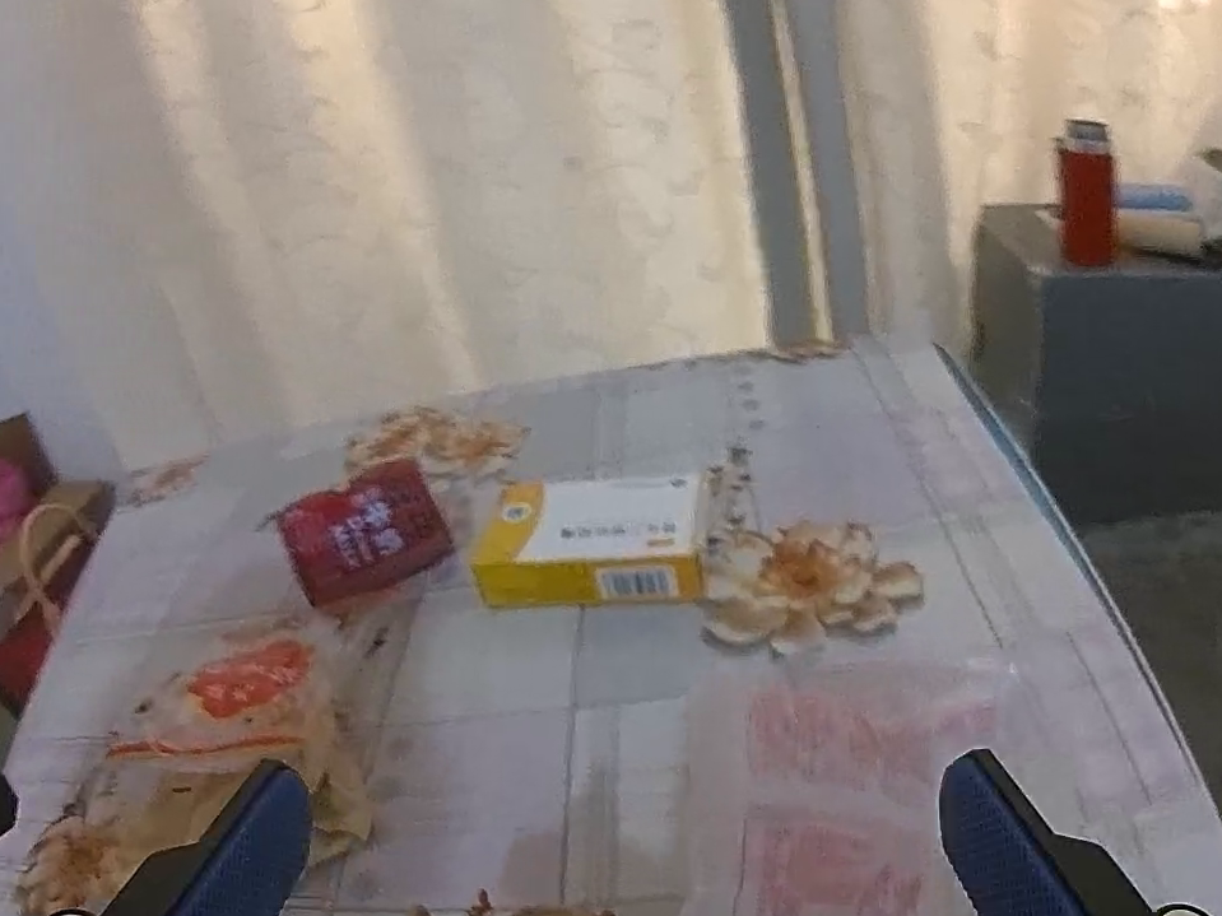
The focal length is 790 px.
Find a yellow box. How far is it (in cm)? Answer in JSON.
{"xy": [595, 544], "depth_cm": 37.2}
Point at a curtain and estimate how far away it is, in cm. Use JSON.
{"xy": [404, 98], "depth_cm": 94.6}
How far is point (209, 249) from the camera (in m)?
1.118
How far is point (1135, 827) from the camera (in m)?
0.228
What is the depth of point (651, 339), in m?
1.176
